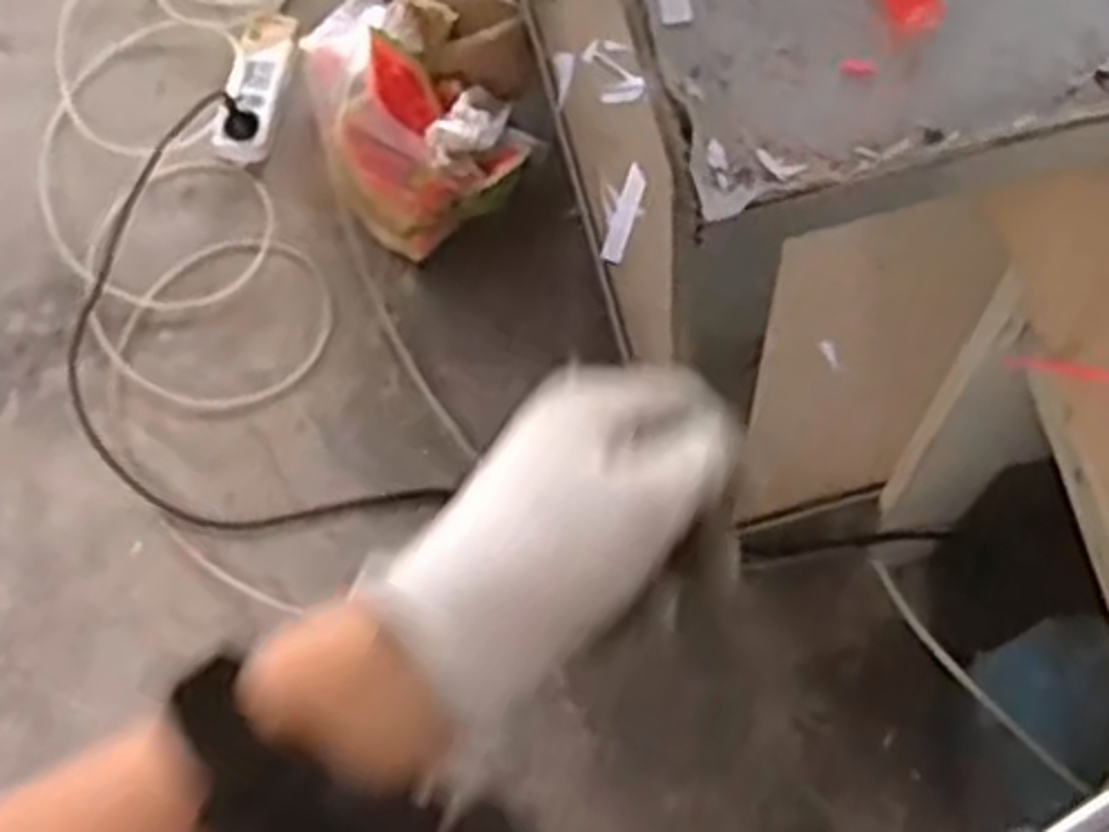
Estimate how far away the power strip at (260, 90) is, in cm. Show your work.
Opposite edges: (276, 15), (234, 164)
Actual span ≈ 17.0 cm
Apparent span = sqrt((276 - 234)^2 + (164 - 15)^2) = 155 px
Focal length ≈ 1360 px
Distance from the camera = focal length * actual span / apparent span = 1360 * 17.0 / 155 = 149.2 cm
